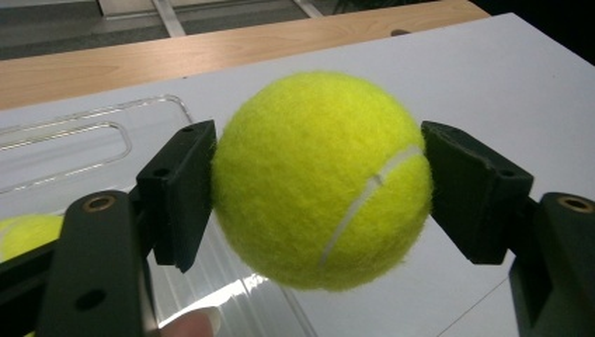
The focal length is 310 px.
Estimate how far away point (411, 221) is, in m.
0.087
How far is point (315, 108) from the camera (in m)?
0.083
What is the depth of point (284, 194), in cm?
8.1
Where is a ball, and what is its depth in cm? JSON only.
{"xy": [322, 180], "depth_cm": 7.8}
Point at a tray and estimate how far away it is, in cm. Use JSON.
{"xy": [105, 138], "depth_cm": 24.8}
